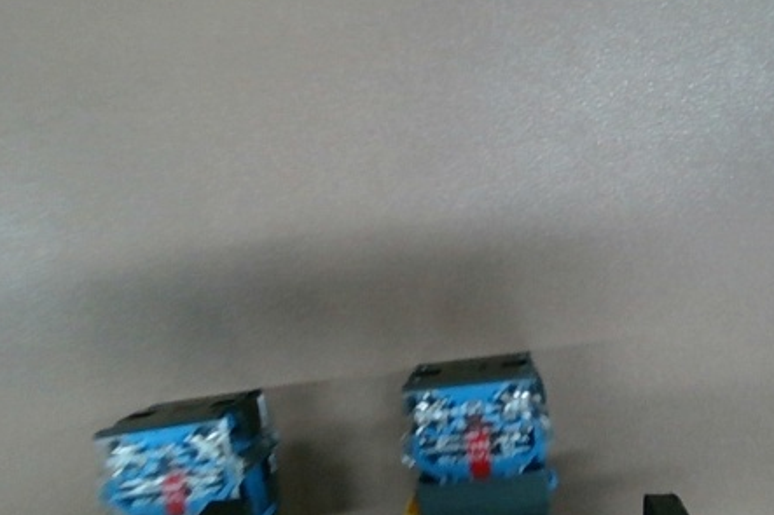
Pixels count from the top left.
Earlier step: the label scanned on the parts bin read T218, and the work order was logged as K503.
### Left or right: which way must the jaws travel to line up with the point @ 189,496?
Horizontally, the point @ 189,496 is offset from the gripper to the left.

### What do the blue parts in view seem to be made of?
They look like plastic.

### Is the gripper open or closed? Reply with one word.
Open

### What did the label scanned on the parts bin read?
The label on the parts bin read T218.

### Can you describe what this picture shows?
Two small blue and black objects with silvery patches and red marks sit near the bottom of a plain grey-brown surface, in a slightly blurry close view.

